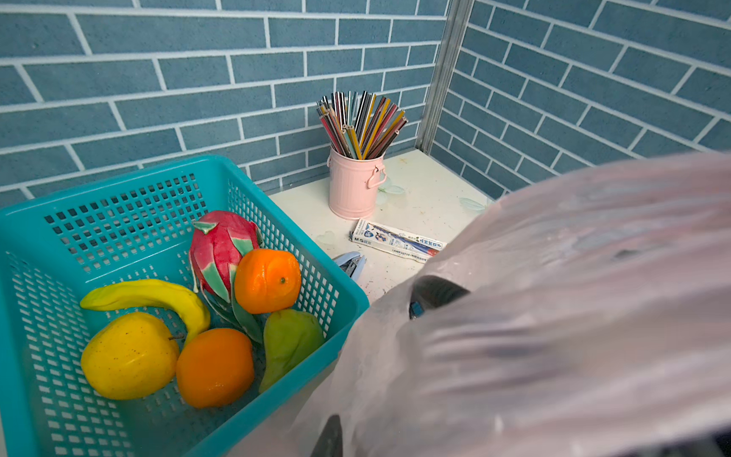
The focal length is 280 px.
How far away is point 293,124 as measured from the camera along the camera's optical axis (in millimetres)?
560

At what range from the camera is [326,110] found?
44.7 cm

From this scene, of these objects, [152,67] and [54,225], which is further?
[152,67]

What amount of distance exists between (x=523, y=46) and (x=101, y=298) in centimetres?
78.5

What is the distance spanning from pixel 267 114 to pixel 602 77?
1.888 feet

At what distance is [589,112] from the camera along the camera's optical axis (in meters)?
0.533

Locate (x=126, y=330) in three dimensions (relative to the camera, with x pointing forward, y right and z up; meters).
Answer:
(0.266, -0.227, -0.091)

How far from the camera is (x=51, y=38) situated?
33.0 cm

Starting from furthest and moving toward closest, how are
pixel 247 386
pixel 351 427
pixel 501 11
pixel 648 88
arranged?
pixel 501 11
pixel 648 88
pixel 247 386
pixel 351 427

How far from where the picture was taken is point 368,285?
434 mm

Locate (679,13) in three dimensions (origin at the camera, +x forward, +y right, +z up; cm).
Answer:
(42.9, 43.9, 27.7)

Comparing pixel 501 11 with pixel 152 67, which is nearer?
pixel 152 67

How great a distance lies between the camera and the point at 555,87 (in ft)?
1.854

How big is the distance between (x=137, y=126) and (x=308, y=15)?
293 millimetres

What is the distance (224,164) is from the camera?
427mm

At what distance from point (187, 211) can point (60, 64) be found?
188 mm

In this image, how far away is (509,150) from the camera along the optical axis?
66.6 cm
